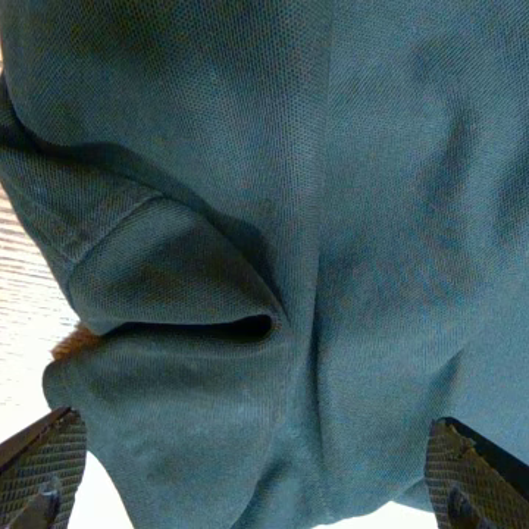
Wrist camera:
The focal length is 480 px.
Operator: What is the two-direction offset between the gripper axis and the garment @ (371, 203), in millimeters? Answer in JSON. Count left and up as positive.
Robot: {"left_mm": -41, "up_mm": 16}
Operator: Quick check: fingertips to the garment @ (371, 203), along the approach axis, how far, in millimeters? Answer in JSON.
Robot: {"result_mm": 96}
